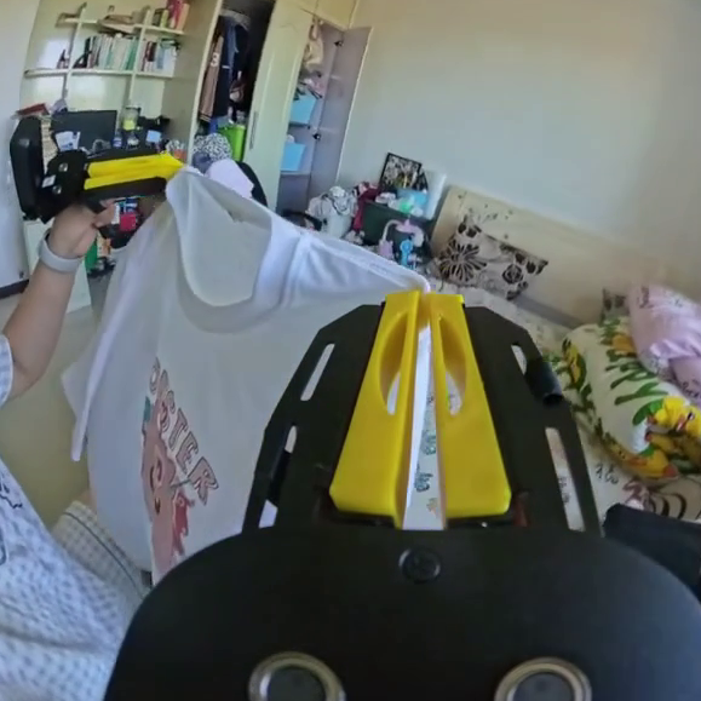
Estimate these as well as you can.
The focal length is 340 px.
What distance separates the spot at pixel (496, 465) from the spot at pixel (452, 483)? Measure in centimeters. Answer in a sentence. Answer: The Euclidean distance from the spot at pixel (496, 465) to the spot at pixel (452, 483) measures 1.0 centimeters.
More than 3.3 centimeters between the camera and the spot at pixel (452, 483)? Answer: Yes.
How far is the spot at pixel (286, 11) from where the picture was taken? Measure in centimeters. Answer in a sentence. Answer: From the viewpoint of this photo, the spot at pixel (286, 11) is 146.8 centimeters away.
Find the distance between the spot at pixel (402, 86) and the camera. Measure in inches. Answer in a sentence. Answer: The z-distance from the camera to the spot at pixel (402, 86) is 71.6 inches.
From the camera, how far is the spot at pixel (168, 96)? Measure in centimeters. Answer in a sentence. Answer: Seen from the camera, the spot at pixel (168, 96) lies at a depth of 169.6 centimeters.
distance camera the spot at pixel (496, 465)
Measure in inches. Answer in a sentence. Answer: The distance between the lens and the spot at pixel (496, 465) is 2.5 inches.
